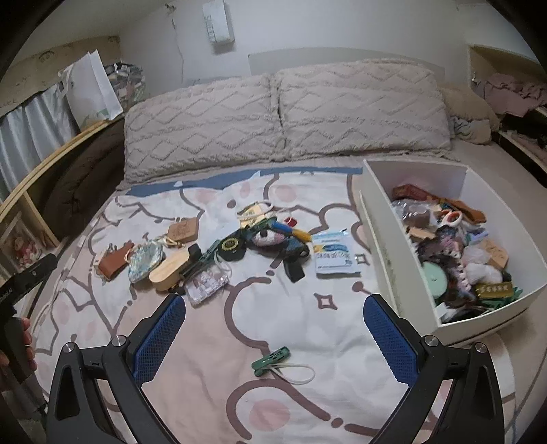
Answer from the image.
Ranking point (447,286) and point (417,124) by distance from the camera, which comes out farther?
Point (417,124).
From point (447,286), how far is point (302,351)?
7.8 in.
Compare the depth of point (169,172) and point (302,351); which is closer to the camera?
Point (302,351).
